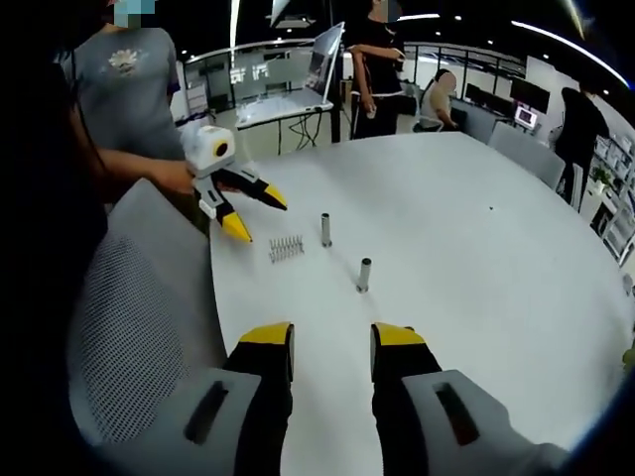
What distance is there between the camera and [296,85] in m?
4.058

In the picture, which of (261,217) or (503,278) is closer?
(503,278)

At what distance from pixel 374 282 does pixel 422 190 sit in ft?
0.929

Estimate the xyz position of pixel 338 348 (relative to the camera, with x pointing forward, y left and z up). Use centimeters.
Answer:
(21.5, -1.5, -12.8)

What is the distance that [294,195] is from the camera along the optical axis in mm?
441

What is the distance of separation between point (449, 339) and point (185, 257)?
39.0 cm

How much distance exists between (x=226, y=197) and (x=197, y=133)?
0.760ft

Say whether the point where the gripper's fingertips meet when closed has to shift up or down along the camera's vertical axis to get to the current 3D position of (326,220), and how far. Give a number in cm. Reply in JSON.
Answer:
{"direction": "up", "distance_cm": 8.3}

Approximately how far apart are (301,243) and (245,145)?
290.3 cm

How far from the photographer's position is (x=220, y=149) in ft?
0.852

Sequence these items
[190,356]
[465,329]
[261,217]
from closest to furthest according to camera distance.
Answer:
[190,356] < [465,329] < [261,217]

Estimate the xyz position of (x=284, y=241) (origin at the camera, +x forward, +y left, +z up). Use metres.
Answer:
(0.343, 0.068, -0.009)

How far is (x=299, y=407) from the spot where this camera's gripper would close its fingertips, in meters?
0.127

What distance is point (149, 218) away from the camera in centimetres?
22.4

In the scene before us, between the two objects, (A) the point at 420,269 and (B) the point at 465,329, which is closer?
(B) the point at 465,329

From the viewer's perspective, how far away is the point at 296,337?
8.89 inches

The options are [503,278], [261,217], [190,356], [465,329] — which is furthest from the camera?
[261,217]

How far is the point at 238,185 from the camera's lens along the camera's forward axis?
322 mm

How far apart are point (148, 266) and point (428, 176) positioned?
0.616 m

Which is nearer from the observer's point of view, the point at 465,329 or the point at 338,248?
the point at 465,329

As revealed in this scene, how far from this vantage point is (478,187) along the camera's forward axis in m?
0.462

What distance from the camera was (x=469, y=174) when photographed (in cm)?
52.2

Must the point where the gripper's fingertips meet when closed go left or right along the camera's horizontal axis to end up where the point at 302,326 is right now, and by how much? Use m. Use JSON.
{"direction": "left", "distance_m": 0.032}

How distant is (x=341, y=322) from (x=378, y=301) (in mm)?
55

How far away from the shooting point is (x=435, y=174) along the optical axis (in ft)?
1.664

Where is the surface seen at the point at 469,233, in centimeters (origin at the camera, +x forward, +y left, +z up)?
(33.8, -27.7, 0.4)

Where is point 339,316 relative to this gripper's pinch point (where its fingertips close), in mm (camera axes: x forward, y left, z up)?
(119, -13, -37)
